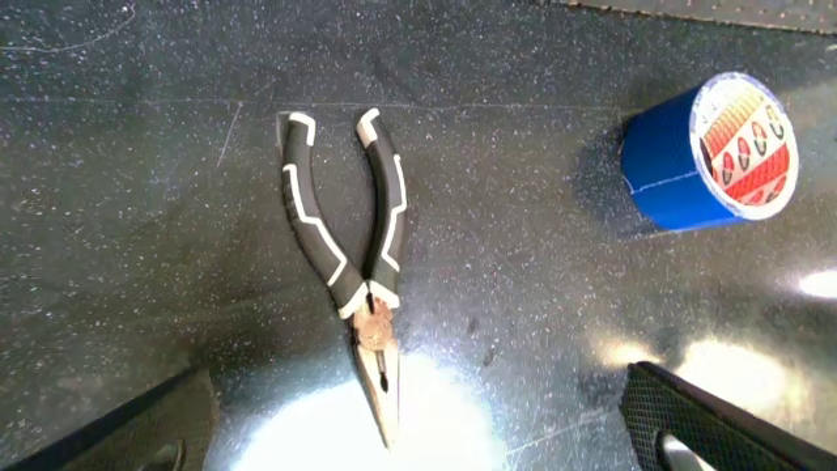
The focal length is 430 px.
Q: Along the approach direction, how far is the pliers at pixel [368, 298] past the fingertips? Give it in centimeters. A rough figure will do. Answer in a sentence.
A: Ignoring sideways offset, the pliers at pixel [368, 298] is ahead of the fingertips along the tool axis by 9 cm.
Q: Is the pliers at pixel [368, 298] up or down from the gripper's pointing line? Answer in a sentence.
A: For pointing at the pliers at pixel [368, 298], the required vertical shift in the end effector's frame is down.
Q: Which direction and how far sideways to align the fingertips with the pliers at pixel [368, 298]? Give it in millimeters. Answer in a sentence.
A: The lateral shift required before the jaws line up with the pliers at pixel [368, 298] is 25 mm left.
